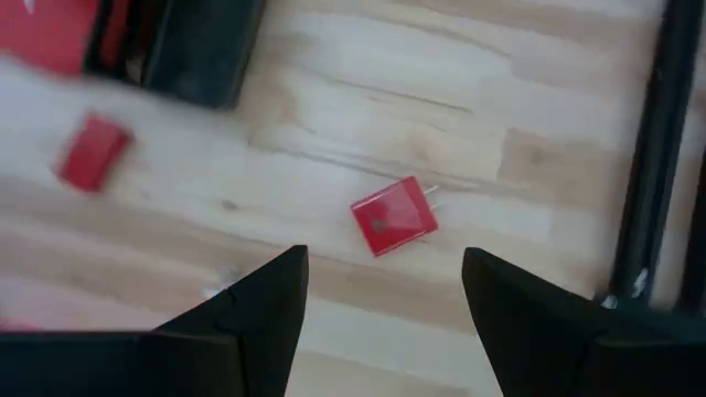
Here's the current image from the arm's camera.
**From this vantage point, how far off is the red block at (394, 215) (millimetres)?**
276

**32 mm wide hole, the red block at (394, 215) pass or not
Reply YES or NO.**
NO

